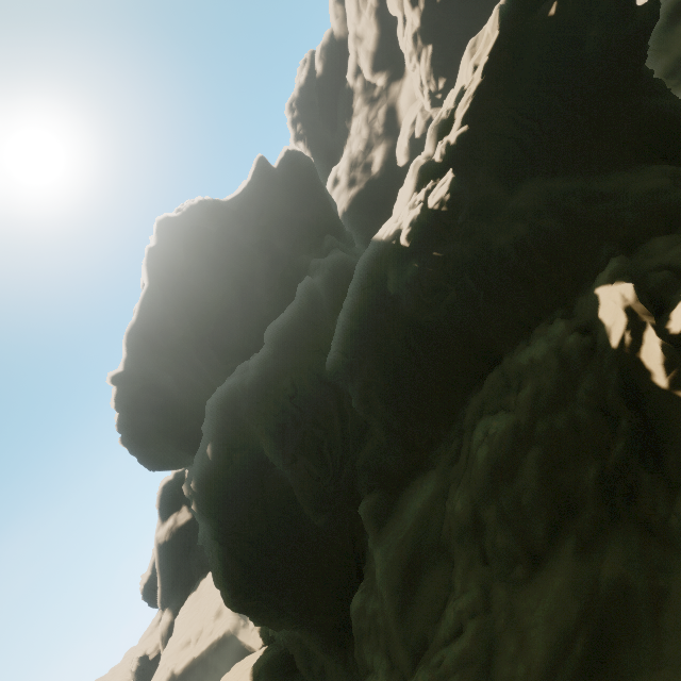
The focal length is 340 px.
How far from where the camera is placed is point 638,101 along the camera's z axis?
16906 millimetres

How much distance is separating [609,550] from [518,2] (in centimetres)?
2516

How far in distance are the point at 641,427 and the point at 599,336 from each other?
3.12 meters

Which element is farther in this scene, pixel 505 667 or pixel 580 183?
pixel 580 183

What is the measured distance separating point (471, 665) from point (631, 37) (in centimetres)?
2724

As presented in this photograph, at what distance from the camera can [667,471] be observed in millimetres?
9836

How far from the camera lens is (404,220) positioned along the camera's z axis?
2006cm

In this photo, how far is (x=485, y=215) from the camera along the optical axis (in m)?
19.0

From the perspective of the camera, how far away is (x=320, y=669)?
2719cm

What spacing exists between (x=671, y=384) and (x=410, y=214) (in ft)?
46.4

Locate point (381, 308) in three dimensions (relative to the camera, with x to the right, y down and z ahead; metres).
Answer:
(2.56, -2.03, 21.28)

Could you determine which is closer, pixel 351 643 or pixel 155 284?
pixel 351 643

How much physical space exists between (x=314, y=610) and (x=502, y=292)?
2347 cm

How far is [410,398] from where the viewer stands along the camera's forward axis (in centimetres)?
2005

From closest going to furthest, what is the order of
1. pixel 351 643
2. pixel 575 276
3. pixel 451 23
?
1. pixel 575 276
2. pixel 351 643
3. pixel 451 23

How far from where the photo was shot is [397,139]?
74.8 meters

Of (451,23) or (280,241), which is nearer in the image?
(280,241)

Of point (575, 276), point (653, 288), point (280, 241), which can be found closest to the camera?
point (653, 288)

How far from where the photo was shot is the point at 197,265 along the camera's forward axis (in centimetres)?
3944

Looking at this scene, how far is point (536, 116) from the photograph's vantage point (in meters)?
18.7

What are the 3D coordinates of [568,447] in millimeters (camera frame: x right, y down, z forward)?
(7929, 3715, 11828)

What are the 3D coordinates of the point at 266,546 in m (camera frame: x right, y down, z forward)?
(-4.99, 13.90, 22.98)

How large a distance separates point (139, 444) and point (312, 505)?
34.7 meters
